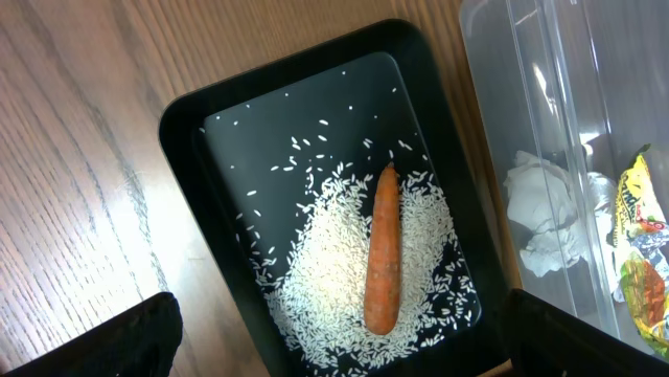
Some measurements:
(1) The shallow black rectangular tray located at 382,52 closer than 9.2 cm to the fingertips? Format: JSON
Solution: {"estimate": false}
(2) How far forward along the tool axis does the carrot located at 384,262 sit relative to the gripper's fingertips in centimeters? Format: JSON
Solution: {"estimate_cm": 13}
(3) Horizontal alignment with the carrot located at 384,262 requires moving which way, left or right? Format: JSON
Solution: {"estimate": "right"}
